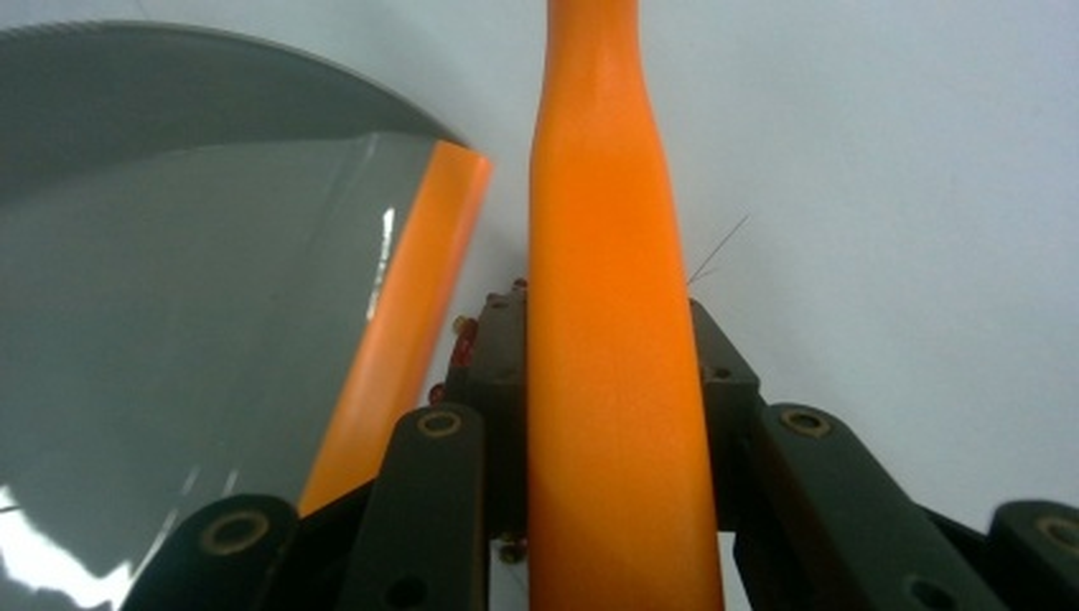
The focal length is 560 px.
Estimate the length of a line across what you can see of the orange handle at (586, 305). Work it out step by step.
Physical size: about 2.3 cm
Endpoints: (529, 306), (687, 304)
Size in the image = sqrt((687 - 529)^2 + (306 - 304)^2) = 158 px
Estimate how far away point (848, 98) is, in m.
0.175
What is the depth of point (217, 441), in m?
0.134
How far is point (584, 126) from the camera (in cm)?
9.2
